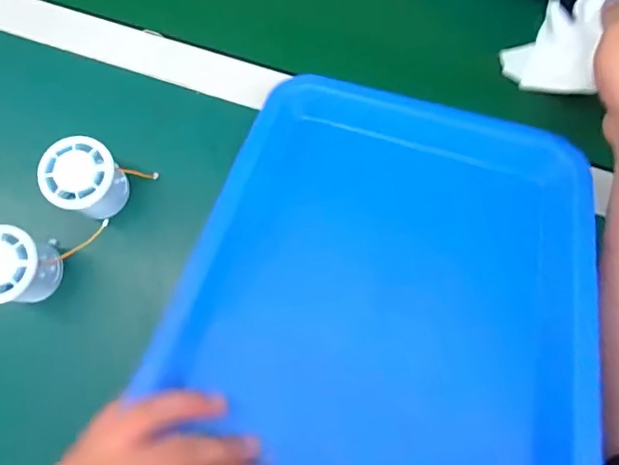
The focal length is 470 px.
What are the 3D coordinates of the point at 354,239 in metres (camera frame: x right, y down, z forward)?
(0.038, 0.006, 0.406)

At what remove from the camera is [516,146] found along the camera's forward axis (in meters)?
0.385

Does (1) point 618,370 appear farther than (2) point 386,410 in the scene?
No

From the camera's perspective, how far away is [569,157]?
1.238 feet

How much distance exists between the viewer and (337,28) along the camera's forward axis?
57.3cm

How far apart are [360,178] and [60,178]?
241mm

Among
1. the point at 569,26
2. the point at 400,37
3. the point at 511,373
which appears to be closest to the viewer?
the point at 511,373

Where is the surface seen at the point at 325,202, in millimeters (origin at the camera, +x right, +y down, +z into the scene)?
(13, -26, 398)

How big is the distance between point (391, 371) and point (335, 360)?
46 millimetres

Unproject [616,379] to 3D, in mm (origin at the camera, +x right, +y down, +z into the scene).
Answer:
(196, 94, 323)

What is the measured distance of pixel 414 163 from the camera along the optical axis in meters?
0.404

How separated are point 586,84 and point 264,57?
0.360 m

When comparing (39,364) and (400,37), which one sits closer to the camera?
(39,364)

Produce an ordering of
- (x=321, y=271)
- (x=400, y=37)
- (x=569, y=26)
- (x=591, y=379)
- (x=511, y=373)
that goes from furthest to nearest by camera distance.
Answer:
(x=400, y=37)
(x=569, y=26)
(x=321, y=271)
(x=511, y=373)
(x=591, y=379)

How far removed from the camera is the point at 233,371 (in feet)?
1.127

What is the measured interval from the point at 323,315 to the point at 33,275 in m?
0.227

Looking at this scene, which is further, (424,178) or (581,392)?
(424,178)

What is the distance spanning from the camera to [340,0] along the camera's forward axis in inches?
22.05

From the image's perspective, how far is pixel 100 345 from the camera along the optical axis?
431 mm

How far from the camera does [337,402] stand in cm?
37.9

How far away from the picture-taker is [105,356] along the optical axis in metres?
0.433

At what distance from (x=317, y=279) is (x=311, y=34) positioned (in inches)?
13.52
